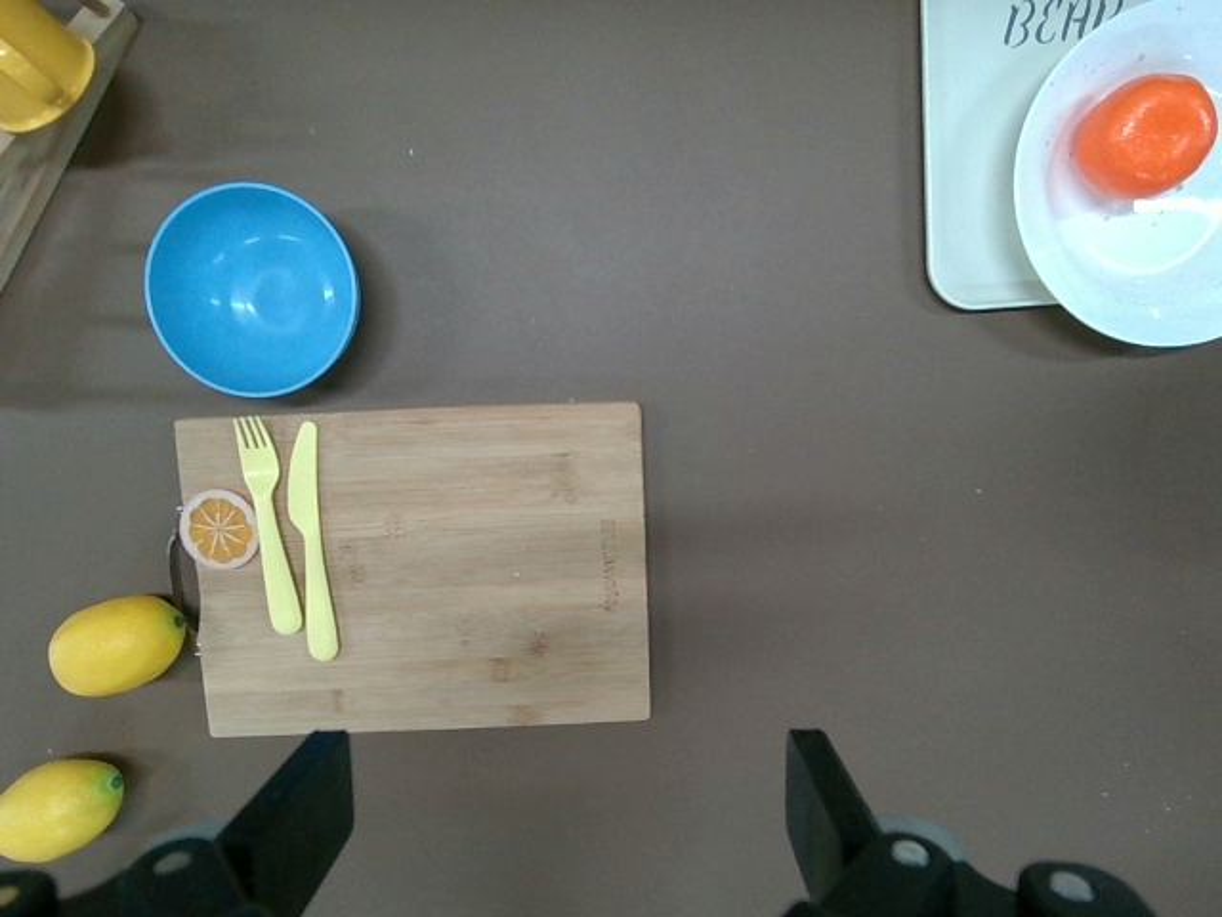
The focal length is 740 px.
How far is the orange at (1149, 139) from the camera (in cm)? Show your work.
Physical size ≈ 7.5 cm
Edge pixels: (1117, 90), (1178, 183)
Size in the image = √((1178 − 1117)² + (183 − 90)²) = 111 px
Distance = focal length × physical size ÷ size in the image = 740 × 7.5 ÷ 111 = 50.0 cm
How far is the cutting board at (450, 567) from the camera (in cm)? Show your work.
Physical size ≈ 32.2 cm
Edge pixels: (199, 577), (643, 561)
Size in the image = √((643 − 199)² + (577 − 561)²) = 444 px
Distance = focal length × physical size ÷ size in the image = 740 × 32.2 ÷ 444 = 53.7 cm
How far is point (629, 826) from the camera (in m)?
0.578
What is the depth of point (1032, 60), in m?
0.518
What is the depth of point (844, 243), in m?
0.530
